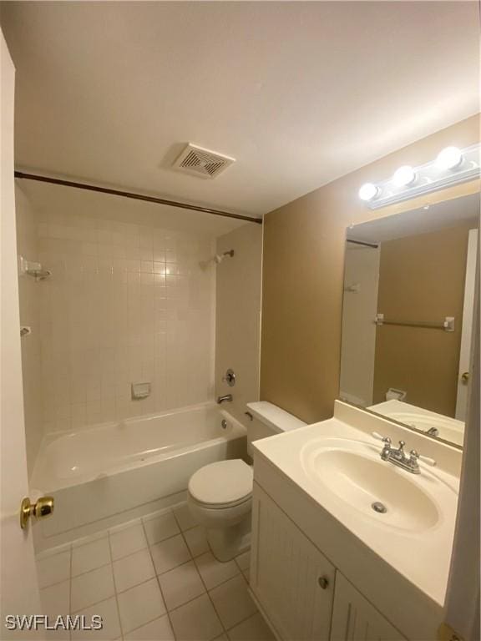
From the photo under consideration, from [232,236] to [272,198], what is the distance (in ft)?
2.57

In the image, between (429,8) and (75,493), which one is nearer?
(429,8)

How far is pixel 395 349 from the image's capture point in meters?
1.20

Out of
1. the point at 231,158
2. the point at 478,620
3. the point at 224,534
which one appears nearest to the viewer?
the point at 478,620

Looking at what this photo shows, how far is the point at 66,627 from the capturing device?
117 centimetres

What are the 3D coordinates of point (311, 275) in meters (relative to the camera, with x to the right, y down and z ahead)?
(0.44, -0.28, 1.59)

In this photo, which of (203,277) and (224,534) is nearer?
(224,534)

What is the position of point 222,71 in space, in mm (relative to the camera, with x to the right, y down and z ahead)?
(-54, -748, 771)

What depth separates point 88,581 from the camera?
1.37 metres

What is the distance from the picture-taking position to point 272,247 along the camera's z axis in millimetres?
1897

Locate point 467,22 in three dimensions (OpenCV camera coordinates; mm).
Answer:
(557, -733, 631)

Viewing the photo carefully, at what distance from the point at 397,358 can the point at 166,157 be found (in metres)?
1.46

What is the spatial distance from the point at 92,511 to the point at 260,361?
4.80ft

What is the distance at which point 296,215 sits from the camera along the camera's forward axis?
1682 mm

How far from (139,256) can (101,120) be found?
56.6 inches

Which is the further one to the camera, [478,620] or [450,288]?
[450,288]

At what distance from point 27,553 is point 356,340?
1.44 metres

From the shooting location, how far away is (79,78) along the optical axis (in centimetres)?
80

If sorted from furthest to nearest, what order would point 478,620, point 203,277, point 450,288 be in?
point 203,277 > point 450,288 > point 478,620

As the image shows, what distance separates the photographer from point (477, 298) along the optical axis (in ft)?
1.23

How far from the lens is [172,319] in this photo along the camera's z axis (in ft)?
8.44

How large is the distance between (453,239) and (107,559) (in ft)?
7.85

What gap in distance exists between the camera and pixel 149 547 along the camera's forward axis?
157 cm
